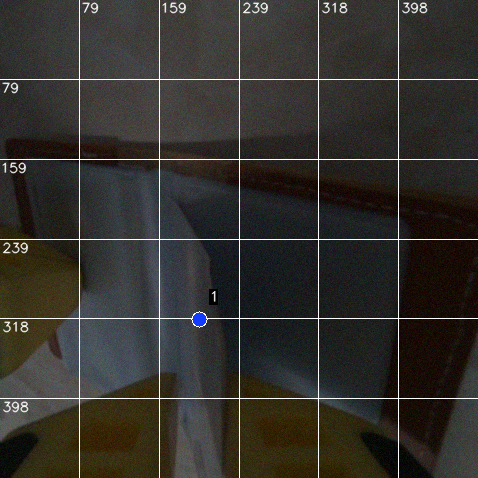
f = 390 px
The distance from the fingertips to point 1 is 2.0 cm.
